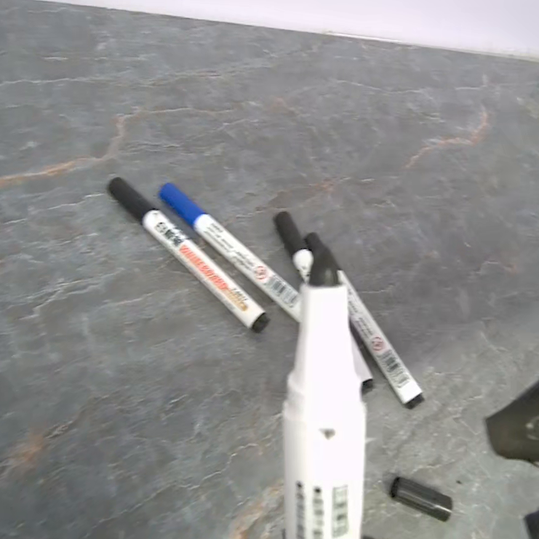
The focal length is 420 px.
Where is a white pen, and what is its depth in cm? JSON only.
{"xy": [322, 407], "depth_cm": 6.3}
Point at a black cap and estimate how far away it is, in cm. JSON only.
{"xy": [128, 197], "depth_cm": 27.7}
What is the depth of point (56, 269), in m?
0.251
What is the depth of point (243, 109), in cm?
36.3
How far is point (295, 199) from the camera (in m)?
0.334
